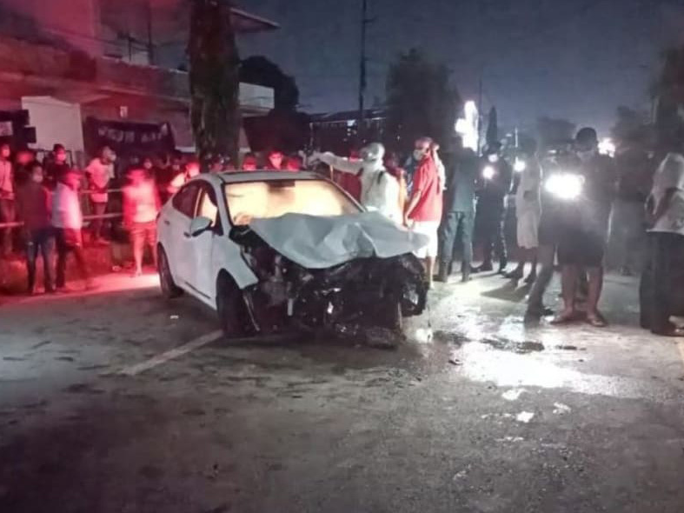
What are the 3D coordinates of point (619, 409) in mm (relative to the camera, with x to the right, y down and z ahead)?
(1959, 1079, 5678)

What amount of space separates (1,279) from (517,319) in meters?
7.05

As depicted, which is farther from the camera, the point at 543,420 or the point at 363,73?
the point at 363,73

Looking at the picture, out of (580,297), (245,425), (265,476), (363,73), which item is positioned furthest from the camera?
(363,73)

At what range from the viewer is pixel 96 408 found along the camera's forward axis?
5.71 meters

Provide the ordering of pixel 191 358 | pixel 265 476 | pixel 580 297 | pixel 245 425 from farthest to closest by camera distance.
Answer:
pixel 580 297
pixel 191 358
pixel 245 425
pixel 265 476

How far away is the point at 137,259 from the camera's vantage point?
11.7 m

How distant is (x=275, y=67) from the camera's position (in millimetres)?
43518

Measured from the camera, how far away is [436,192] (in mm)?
10043

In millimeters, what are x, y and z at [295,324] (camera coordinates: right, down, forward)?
(-447, 649, 7516)

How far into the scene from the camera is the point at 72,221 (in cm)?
1043

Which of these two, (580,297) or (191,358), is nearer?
(191,358)

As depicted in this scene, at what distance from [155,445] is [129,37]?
66.5 ft

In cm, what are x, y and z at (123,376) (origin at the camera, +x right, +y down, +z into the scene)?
(-182, 100, 655)

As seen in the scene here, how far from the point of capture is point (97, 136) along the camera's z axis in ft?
57.1

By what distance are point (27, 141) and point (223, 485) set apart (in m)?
12.4

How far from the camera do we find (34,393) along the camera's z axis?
239 inches

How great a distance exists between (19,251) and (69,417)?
6.78 meters

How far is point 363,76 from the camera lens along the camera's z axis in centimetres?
3681

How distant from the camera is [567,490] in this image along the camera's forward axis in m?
4.31

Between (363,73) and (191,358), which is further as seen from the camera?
(363,73)

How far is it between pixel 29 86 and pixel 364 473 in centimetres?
1333

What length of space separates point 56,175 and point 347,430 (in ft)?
22.0
